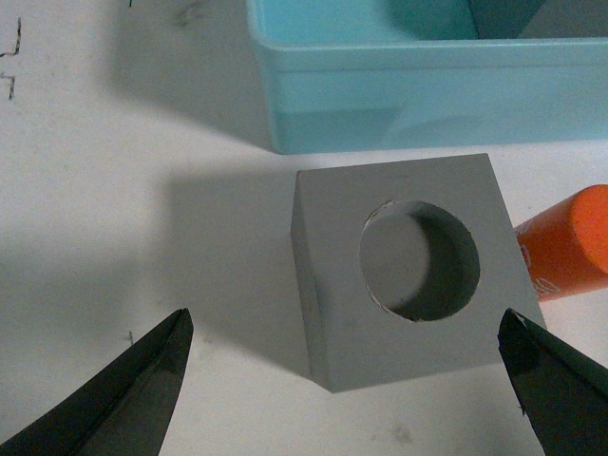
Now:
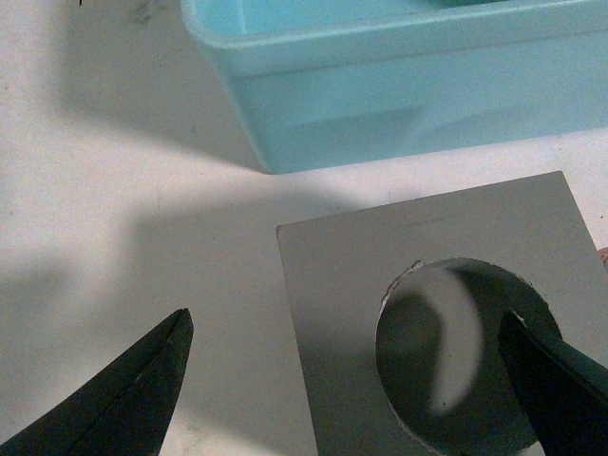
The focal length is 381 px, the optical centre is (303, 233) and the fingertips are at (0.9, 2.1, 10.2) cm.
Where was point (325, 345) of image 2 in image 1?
[326, 246]
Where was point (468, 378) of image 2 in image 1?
[418, 285]
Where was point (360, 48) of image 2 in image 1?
[366, 61]
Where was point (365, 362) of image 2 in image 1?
[352, 258]
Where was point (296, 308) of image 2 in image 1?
[308, 222]
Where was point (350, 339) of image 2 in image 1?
[343, 243]
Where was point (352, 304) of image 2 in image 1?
[345, 222]
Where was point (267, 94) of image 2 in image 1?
[295, 86]
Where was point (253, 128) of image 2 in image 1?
[276, 113]
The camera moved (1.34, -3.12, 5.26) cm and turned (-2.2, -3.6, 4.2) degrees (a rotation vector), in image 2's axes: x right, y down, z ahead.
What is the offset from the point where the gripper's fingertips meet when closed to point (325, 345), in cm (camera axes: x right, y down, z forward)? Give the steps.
In image 1: (326, 246)
Lens distortion: small
Without the rotation = (326, 246) rotated by (2.2, 3.6, -4.2) degrees = (350, 229)
Disparity in y = 229 − 345 = -116 px
Pixels from centre = 229 − 233 = -4 px
Depth = (focal length × move down − pixels from centre × move ahead) ÷ disparity = (381 × (-3.12) − (-4) × 5.26) ÷ (-116) = (-1188.72 − (-21.04)) ÷ (-116) = -1167.68 ÷ (-116) = 10.1 cm
Right of the camera = (x − centre x) × depth ÷ focal length = (325 − 303) × 10.1 ÷ 381 = 0.6 cm
Down from the camera = (y − centre y) × depth ÷ focal length = (345 − 233) × 10.1 ÷ 381 = 3.0 cm
Offset = (right, down, depth) − fingertips = (0.6, 3.0, 10.1) − (0.9, 2.1, 10.2) = (-0.3, 0.9, -0.1) cm
Is that point where the fingertips would close? yes
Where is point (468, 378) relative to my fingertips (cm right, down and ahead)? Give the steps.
In image 1: (418, 285)
Lens distortion: small
Without the rotation = (418, 285) rotated by (2.2, 3.6, -4.2) degrees = (447, 262)
Disparity in y = 262 − 378 = -116 px
Pixels from centre = 262 − 233 = 29 px
Depth = (focal length × move down − pixels from centre × move ahead) ÷ disparity = (381 × (-3.12) − 29 × 5.26) ÷ (-116) = (-1188.72 − 152.54) ÷ (-116) = -1341.26 ÷ (-116) = 11.6 cm
Right of the camera = (x − centre x) × depth ÷ focal length = (468 − 303) × 11.6 ÷ 381 = 5.0 cm
Down from the camera = (y − centre y) × depth ÷ focal length = (378 − 233) × 11.6 ÷ 381 = 4.4 cm
Offset = (right, down, depth) − fingertips = (5.0, 4.4, 11.6) − (0.9, 2.1, 10.2) = (4.1, 2.3, 1.4) cm
Is that point where the fingertips would close? no
